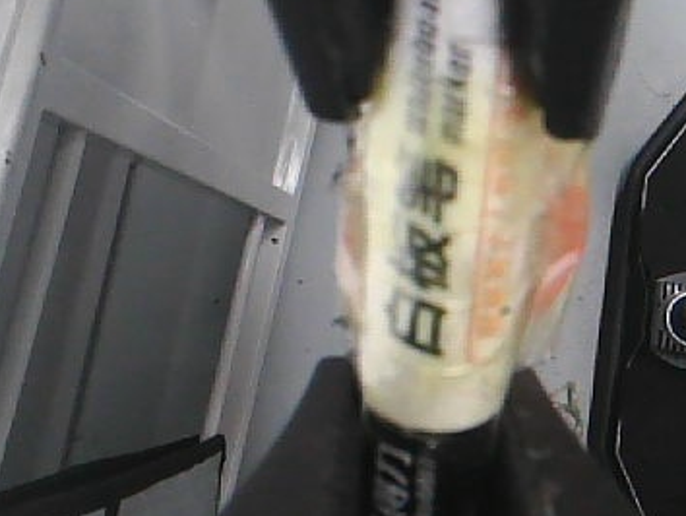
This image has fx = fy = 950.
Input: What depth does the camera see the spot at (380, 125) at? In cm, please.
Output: 9.0 cm
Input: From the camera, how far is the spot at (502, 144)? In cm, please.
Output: 8.7 cm
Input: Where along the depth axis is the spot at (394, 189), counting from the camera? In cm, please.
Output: 9.1 cm
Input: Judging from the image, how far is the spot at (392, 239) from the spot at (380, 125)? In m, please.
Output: 0.011 m
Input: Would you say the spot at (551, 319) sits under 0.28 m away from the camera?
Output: yes
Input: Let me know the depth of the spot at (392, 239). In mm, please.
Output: 93 mm
